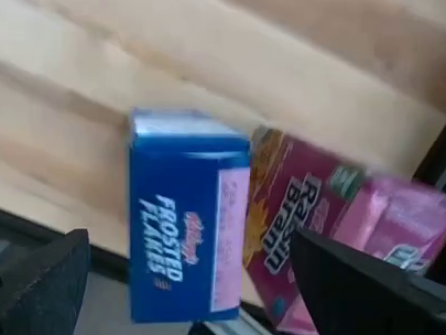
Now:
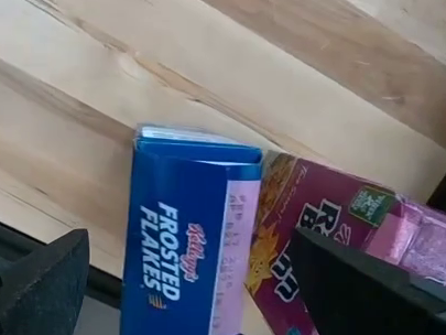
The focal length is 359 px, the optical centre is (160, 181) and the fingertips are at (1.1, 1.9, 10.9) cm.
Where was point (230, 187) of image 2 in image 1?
[222, 177]
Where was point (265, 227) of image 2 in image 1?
[256, 202]
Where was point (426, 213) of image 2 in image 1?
[395, 187]
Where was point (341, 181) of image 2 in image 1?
[320, 159]
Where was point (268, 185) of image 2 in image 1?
[258, 160]
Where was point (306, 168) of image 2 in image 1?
[291, 144]
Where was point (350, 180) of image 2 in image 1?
[328, 158]
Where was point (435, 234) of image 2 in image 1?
[405, 206]
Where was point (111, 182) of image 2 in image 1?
[107, 167]
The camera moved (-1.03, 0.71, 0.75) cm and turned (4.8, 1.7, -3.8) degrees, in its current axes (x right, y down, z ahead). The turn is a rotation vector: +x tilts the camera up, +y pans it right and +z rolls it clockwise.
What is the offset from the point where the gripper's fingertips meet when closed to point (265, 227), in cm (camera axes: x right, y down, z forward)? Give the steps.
Match in image 1: (256, 202)
Lens distortion: small
With the camera's turn undone = (256, 202) rotated by (-4.8, -1.7, 3.8) degrees = (243, 238)
Shift in x = 243 - 265 = -22 px
Pixels from centre = 243 - 160 = 83 px
Depth = (focal length × move right - pixels from centre × move ahead) / shift = (359 × (-1.03) - 83 × 0.75) / (-22) = (-369.77 - 62.25) / (-22) = -432.02 / (-22) = 19.6 cm
Right of the camera = (x - centre x) × depth / focal length = (265 - 160) × 19.6 / 359 = 5.7 cm
Down from the camera = (y - centre y) × depth / focal length = (227 - 181) × 19.6 / 359 = 2.5 cm
From the fingertips = (right, down, depth) - fingertips = (5.7, 2.5, 19.6) - (1.1, 1.9, 10.9) = (4.6, 0.6, 8.7) cm
Would the fingertips close on that exact spot? no
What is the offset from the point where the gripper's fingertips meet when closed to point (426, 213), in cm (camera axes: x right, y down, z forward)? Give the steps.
Match in image 1: (395, 187)
Lens distortion: small
With the camera's turn undone = (395, 187) rotated by (-4.8, -1.7, 3.8) degrees = (380, 232)
Shift in x = 380 - 426 = -46 px
Pixels from centre = 380 - 160 = 220 px
Depth = (focal length × move right - pixels from centre × move ahead) / shift = (359 × (-1.03) - 220 × 0.75) / (-46) = (-369.77 - 165) / (-46) = -534.77 / (-46) = 11.6 cm
Right of the camera = (x - centre x) × depth / focal length = (426 - 160) × 11.6 / 359 = 8.6 cm
Down from the camera = (y - centre y) × depth / focal length = (213 - 181) × 11.6 / 359 = 1.0 cm
From the fingertips = (right, down, depth) - fingertips = (8.6, 1.0, 11.6) - (1.1, 1.9, 10.9) = (7.5, -0.9, 0.7) cm
Would the fingertips close on that exact spot? no
